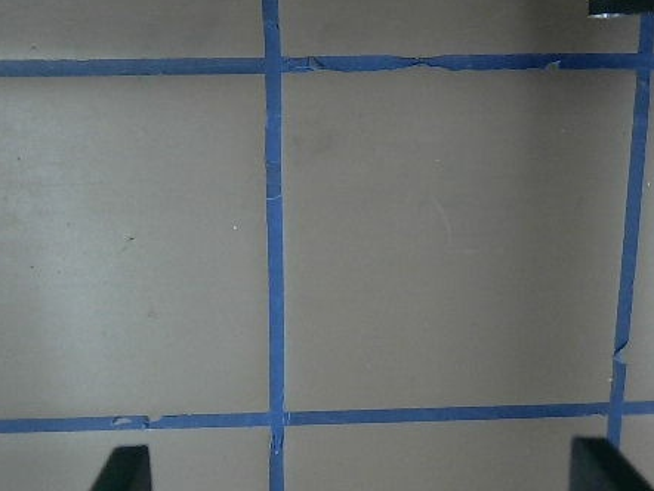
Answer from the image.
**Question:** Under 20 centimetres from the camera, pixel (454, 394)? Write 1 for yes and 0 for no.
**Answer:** 0

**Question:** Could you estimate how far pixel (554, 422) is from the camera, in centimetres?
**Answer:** 51 centimetres

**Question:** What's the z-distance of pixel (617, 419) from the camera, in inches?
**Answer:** 20 inches

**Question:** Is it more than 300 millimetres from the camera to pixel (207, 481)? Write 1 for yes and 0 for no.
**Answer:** 1

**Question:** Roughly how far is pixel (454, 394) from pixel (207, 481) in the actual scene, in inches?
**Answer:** 7 inches

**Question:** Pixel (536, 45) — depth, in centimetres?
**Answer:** 44 centimetres

